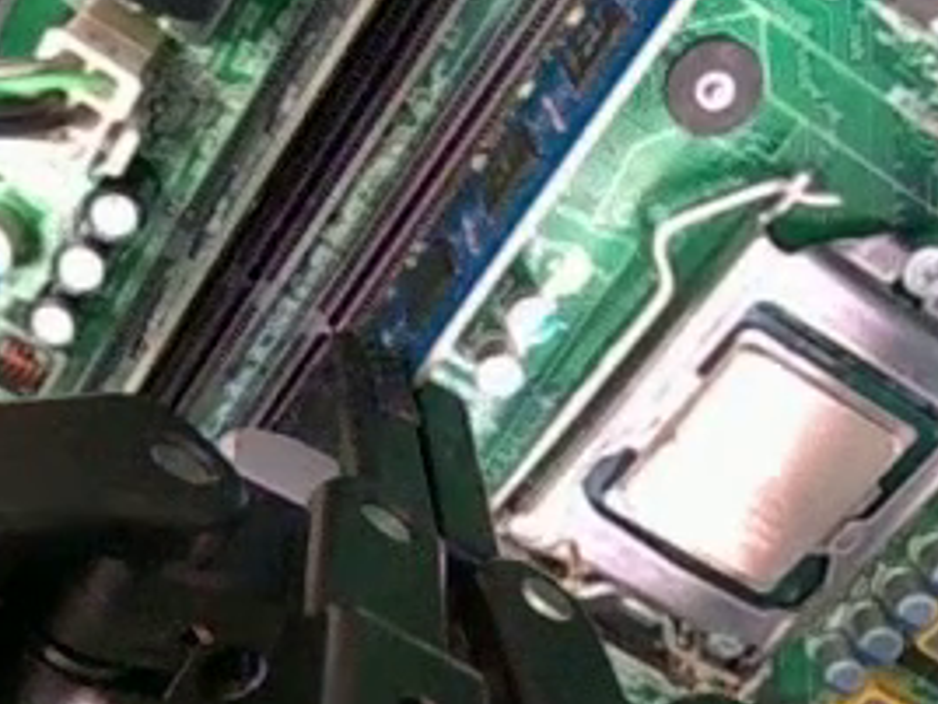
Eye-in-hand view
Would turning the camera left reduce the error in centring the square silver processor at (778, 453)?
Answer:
No.
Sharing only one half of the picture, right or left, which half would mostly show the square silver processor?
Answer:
Right.
